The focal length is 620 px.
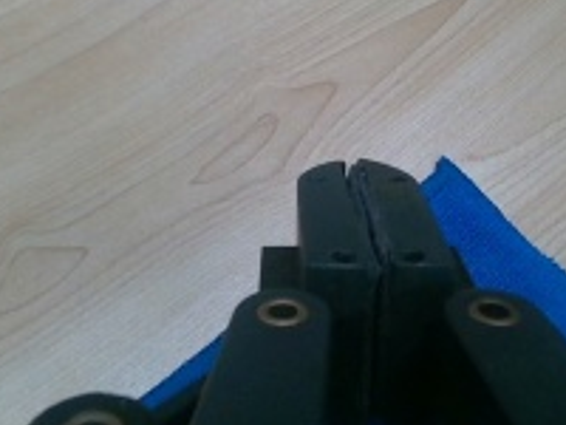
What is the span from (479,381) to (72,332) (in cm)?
13.6

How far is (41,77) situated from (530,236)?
0.169m

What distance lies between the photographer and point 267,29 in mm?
220

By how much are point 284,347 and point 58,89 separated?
0.538ft

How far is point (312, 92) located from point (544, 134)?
0.083 meters

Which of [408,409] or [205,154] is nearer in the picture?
[408,409]

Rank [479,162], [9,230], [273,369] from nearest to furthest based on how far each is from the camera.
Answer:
[273,369], [9,230], [479,162]

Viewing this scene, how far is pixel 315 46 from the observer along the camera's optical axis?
0.219 metres

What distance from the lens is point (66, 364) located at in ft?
0.558

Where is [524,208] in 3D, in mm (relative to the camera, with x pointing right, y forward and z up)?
(79, 201, 2)

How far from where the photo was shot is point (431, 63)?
22.0 centimetres

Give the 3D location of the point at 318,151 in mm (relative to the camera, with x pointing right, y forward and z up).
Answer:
(12, 202, 20)

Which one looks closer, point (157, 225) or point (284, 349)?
point (284, 349)

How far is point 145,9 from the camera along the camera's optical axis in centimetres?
21.9

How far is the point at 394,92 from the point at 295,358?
0.163m

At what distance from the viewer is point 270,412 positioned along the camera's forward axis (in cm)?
5.9

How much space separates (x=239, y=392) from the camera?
0.061m

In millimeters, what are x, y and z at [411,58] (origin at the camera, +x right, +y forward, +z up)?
(47, 220, 56)

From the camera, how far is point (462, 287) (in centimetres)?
8.5

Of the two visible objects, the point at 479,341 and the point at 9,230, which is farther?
the point at 9,230

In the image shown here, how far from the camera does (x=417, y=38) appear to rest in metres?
0.225

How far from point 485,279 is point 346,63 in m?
0.088

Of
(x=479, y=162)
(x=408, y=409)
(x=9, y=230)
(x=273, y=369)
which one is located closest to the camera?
(x=273, y=369)
